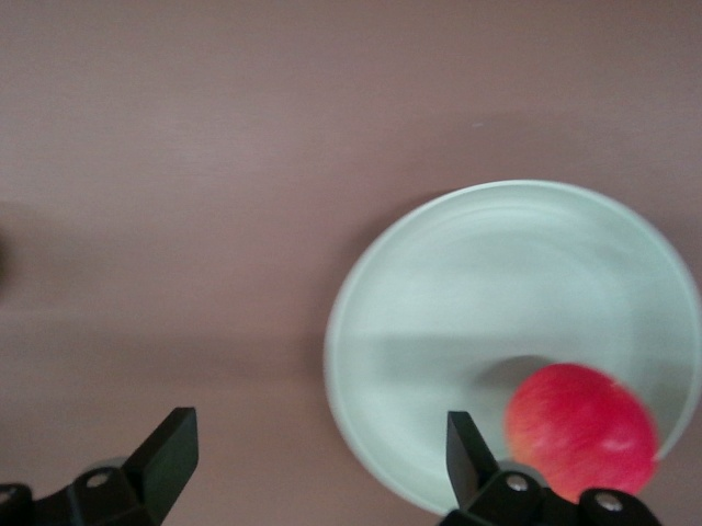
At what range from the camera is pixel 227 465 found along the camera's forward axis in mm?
317

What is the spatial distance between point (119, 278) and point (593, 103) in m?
0.335

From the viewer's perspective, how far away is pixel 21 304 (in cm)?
31.2

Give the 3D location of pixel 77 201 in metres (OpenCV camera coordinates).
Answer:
(-0.194, -0.045, 0.296)

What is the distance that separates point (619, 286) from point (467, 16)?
190 mm

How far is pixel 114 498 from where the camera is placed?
3.92 inches

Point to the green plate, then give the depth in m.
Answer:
[461,285], 0.275 m

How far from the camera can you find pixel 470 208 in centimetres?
26.3

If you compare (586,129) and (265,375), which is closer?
(586,129)

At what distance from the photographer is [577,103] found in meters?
0.256

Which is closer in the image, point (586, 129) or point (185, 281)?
point (586, 129)

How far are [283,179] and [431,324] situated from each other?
0.450ft

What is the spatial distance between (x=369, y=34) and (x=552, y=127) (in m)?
0.127

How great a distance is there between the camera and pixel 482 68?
259mm

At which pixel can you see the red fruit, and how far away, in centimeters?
(581, 431), 22.3 centimeters

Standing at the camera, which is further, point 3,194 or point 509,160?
point 3,194

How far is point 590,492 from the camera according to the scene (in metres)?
0.100

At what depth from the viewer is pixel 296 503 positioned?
31.6cm

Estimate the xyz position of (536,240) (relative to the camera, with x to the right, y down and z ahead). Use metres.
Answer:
(0.114, -0.015, 0.264)
